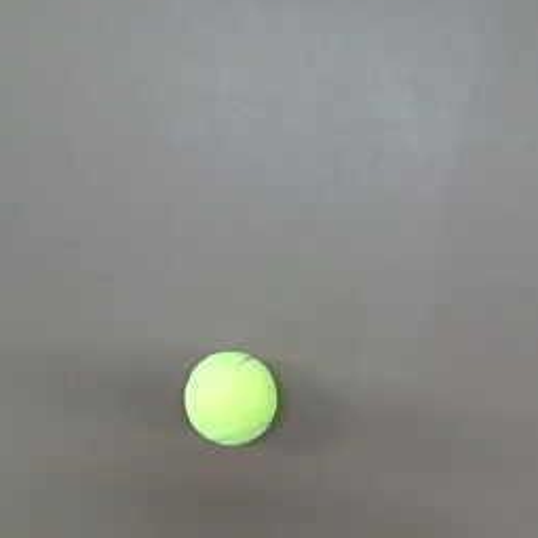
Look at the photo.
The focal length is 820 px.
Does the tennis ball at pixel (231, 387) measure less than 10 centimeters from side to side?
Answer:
Yes
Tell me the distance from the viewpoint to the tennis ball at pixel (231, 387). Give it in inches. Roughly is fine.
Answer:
Looks like 22 inches.
